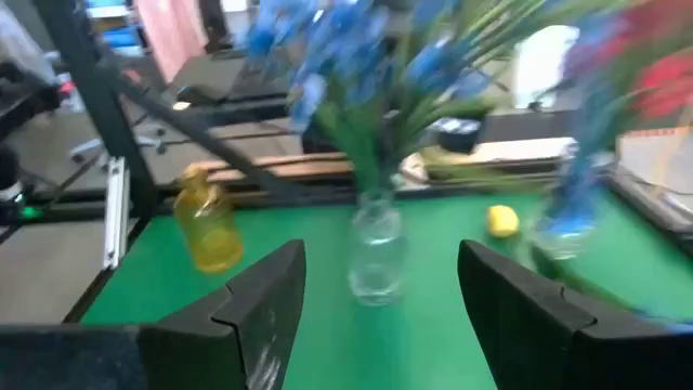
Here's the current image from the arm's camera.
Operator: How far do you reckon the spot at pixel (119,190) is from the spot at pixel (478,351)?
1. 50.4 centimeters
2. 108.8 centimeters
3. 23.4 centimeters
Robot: 1
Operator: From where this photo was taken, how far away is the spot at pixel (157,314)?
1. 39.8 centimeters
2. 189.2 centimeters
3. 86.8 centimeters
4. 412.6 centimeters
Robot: 1
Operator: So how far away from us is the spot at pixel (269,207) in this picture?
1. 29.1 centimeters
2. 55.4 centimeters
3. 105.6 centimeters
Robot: 2
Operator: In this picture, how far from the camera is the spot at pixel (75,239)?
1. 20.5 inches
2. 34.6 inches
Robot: 1
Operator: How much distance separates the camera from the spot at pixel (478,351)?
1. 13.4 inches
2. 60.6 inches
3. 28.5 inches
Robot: 1
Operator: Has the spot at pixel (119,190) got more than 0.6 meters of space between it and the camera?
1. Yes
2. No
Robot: 2
